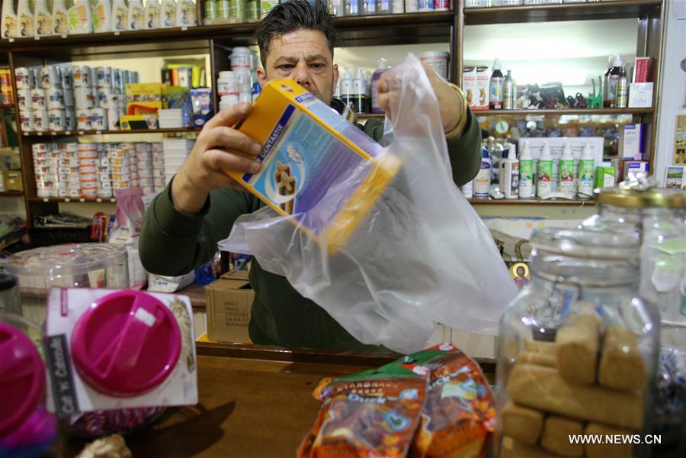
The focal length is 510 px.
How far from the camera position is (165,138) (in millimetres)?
2912

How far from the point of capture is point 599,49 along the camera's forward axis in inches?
95.7

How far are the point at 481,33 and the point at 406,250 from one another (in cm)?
209

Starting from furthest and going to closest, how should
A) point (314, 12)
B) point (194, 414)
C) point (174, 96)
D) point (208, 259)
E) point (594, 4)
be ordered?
point (174, 96)
point (594, 4)
point (314, 12)
point (208, 259)
point (194, 414)

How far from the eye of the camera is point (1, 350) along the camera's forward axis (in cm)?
46

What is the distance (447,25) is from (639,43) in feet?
2.96

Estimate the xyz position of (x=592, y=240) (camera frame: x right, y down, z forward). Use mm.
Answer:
(240, 11, 490)

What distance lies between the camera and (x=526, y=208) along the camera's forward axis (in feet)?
8.79

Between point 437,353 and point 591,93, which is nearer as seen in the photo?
point 437,353

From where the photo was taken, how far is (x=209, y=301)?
2.31 metres

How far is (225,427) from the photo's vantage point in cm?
64

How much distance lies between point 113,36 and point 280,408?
2.49 metres

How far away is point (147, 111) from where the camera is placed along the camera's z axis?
106 inches

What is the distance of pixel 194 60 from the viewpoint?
2.93m

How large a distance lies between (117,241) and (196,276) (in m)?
0.42

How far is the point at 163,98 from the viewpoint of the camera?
2.73 metres

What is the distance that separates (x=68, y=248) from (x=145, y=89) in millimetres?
2066

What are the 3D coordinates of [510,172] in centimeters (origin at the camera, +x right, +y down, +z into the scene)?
(79, -26, 240)

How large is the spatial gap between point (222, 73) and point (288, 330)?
5.52 feet

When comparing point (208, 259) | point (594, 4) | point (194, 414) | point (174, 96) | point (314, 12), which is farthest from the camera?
point (174, 96)

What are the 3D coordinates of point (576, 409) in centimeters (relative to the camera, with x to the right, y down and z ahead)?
(22, 17, 49)

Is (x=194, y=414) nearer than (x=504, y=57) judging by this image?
Yes

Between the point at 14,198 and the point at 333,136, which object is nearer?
the point at 333,136
